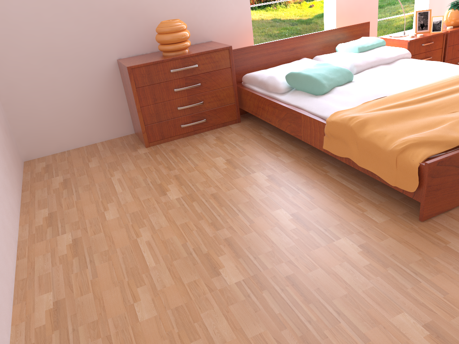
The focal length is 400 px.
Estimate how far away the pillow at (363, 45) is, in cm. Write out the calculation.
Endpoints: (337, 51), (382, 38)
Real span ≈ 40.2 cm
Span in pixels = √((382 - 337)² + (51 - 38)²) = 47 px
Distance = focal length × real span / span in pixels = 400 × 40.2 / 47 = 342.1 cm
